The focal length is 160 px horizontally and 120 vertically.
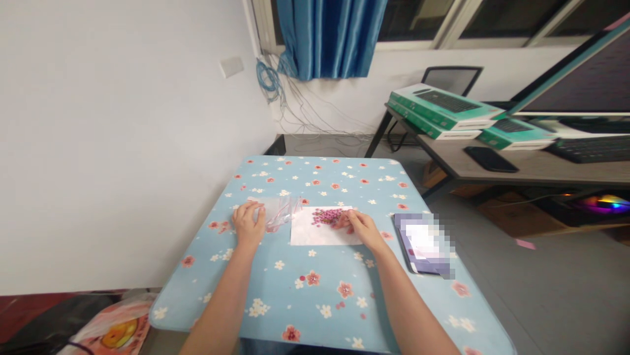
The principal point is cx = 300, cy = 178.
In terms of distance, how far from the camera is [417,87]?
0.802m

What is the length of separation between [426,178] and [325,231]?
137.4 centimetres

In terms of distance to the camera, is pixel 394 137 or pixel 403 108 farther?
pixel 394 137

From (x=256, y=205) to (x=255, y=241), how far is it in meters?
0.107

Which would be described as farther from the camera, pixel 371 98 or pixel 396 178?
pixel 371 98

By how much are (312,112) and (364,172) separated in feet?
5.422

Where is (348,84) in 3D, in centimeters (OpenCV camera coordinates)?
(47.5, -124.1, 155.7)

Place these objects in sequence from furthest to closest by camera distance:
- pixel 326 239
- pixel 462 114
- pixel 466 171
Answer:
pixel 462 114
pixel 466 171
pixel 326 239

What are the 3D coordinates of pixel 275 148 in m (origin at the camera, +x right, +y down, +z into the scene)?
(-0.213, -0.339, 1.320)

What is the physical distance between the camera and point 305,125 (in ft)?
6.575

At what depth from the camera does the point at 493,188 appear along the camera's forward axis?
1093 millimetres

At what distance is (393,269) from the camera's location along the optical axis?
0.280m

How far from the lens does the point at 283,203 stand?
0.431 metres

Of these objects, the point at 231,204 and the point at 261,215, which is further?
the point at 231,204

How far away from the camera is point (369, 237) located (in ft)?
1.014

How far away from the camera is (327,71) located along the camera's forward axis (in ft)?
4.619

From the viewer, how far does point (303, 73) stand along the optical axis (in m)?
1.369

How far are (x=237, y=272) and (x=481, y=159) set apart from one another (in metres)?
0.773

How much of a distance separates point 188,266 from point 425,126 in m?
0.966

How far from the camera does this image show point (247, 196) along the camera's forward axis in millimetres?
485

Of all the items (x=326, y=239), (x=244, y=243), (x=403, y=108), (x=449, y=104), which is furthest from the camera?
(x=403, y=108)

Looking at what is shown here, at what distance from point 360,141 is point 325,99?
74.7cm

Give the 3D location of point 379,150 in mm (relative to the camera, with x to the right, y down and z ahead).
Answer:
(953, -459, 1910)
